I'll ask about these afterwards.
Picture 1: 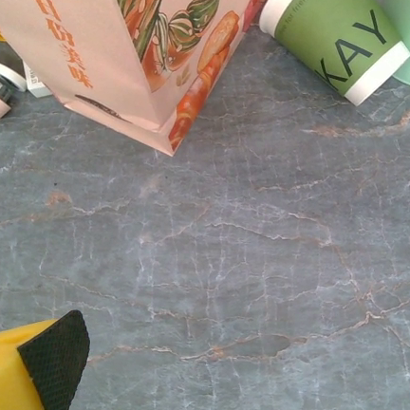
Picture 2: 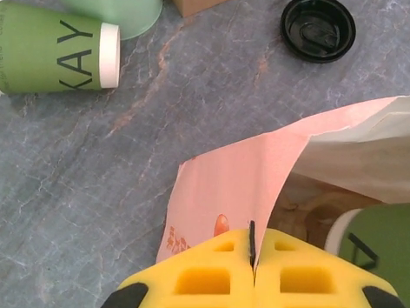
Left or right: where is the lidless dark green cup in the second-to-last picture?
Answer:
right
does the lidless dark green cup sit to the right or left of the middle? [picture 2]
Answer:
left
